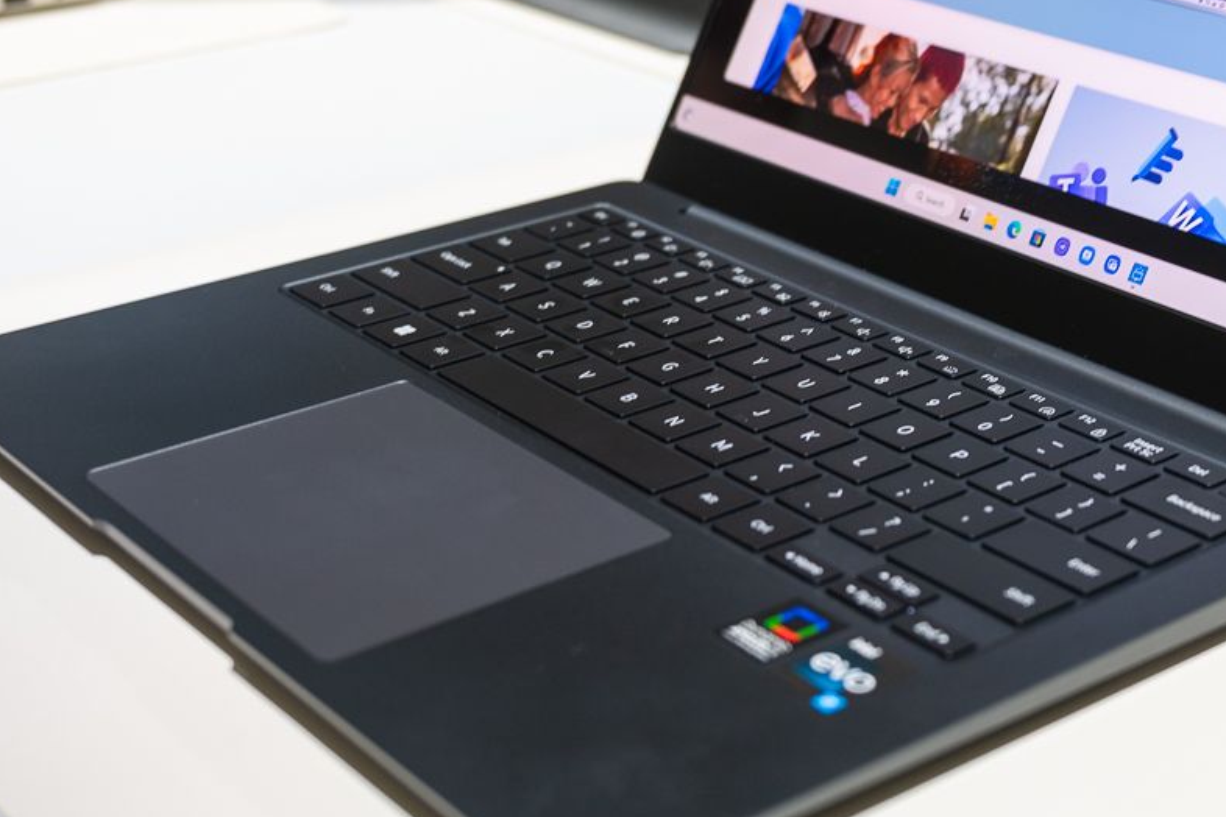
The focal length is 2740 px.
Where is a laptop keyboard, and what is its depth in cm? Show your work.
Position in the image: (800, 424)
Endpoints: (306, 281), (1197, 549)
Span in the image = √((1197 − 306)² + (549 − 281)²) = 930 px
Actual span ≈ 19.9 cm
Depth = focal length × actual span / span in the image = 2740 × 19.9 / 930 = 58.6 cm
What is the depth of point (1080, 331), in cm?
61.8
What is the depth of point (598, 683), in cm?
50.5
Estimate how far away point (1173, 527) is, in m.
0.552
